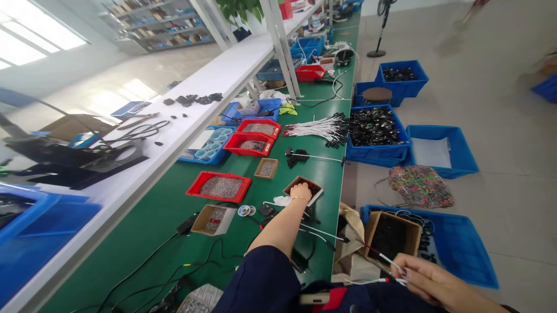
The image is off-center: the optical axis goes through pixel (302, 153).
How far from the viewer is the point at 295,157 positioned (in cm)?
79.6

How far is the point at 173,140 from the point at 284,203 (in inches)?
20.43

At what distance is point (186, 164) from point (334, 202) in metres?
0.96

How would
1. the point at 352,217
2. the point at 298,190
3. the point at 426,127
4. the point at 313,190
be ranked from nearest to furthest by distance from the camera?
the point at 298,190 < the point at 313,190 < the point at 352,217 < the point at 426,127

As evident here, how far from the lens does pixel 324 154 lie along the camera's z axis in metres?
0.81

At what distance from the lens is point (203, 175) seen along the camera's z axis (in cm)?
73.3

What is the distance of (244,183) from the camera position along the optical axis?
71.9 centimetres

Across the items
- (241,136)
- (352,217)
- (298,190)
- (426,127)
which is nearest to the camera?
(298,190)

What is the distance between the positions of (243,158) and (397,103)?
2032mm

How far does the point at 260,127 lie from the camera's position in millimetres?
921

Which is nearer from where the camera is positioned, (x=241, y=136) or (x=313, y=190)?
(x=313, y=190)

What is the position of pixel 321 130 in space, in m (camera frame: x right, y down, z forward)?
(0.119, -0.195, 0.880)

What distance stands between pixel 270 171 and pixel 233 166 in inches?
9.86

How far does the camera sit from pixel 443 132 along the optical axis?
4.512ft

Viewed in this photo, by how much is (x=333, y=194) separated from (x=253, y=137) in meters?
0.65

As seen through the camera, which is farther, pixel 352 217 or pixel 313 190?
pixel 352 217

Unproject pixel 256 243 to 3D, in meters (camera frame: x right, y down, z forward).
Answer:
(-0.094, 0.240, 0.283)

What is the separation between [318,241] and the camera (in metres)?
0.55

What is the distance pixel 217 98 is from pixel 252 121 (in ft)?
1.57

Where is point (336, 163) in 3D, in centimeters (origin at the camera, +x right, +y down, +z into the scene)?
(17.8, 6.8, 74.3)

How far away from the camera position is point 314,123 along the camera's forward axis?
3.236ft

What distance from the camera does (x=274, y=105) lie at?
110.6 cm
